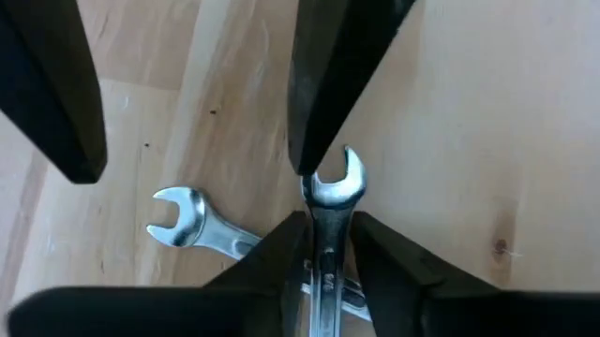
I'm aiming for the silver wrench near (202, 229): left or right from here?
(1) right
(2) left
(2)
